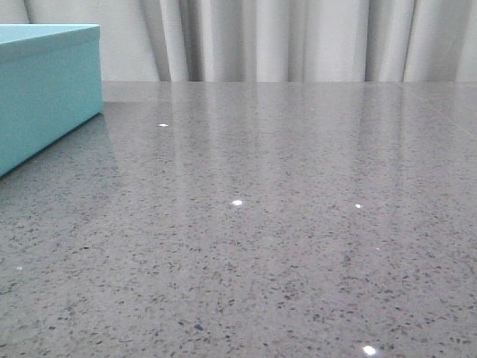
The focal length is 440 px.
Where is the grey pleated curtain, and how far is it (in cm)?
(152, 32), 78.8 cm
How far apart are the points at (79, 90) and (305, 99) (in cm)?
43.9
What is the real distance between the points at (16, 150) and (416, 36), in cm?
61.9
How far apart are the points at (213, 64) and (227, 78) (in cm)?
3.7
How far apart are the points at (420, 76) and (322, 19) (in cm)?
19.4
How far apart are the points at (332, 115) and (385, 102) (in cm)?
9.5
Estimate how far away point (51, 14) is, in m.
0.734
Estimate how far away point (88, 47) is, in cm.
49.8
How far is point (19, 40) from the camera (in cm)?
53.0
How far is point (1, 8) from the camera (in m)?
0.695
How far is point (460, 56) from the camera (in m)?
0.798
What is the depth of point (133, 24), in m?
0.714
